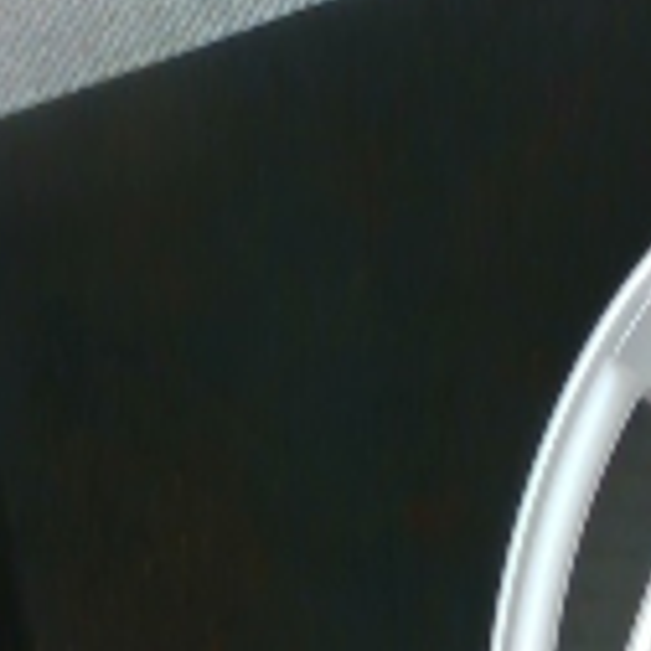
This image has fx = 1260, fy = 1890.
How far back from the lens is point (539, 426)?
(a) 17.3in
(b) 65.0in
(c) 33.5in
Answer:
(a) 17.3in
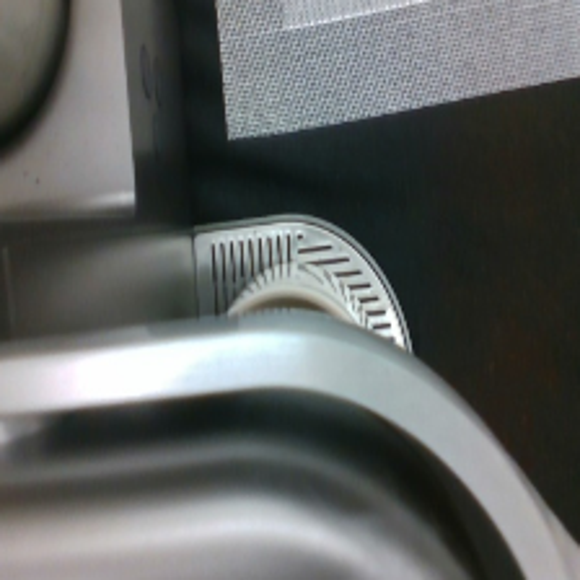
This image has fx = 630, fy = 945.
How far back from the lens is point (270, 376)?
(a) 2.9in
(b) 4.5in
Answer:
(b) 4.5in
